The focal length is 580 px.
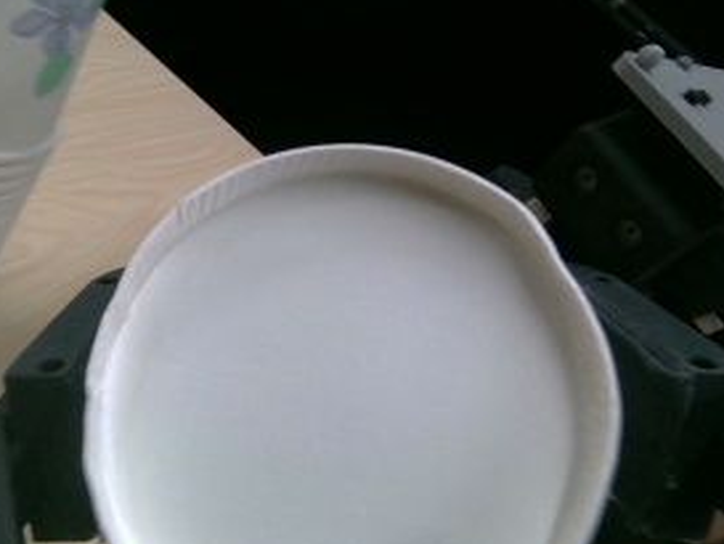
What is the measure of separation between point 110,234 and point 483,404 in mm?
282

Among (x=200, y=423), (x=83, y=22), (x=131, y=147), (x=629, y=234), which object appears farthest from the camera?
(x=131, y=147)

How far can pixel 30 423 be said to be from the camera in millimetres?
63

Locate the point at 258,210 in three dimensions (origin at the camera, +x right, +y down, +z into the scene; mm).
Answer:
(-15, -9, 82)

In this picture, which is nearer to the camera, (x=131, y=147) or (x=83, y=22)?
(x=83, y=22)

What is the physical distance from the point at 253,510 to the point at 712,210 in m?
0.16

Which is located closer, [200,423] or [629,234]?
[200,423]

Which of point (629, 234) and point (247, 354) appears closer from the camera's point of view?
point (247, 354)

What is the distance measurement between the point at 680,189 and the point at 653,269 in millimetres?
23

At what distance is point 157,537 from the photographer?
0.225 ft

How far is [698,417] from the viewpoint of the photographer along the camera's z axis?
7.4 centimetres

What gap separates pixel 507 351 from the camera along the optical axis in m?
0.08

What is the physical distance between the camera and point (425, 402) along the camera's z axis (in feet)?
0.26

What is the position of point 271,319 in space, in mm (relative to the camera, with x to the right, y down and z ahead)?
(-13, 7, 79)

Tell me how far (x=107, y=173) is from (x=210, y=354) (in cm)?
31.5

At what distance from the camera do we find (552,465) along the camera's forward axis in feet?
0.25

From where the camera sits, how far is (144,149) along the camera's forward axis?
1.323 ft

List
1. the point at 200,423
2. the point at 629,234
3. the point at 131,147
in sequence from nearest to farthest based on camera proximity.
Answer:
the point at 200,423 → the point at 629,234 → the point at 131,147

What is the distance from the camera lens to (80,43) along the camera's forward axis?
137mm

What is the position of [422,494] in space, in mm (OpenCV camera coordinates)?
(7, 28, 75)

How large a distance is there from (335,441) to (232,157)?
0.46 metres

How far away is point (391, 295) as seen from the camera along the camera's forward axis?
8.2cm
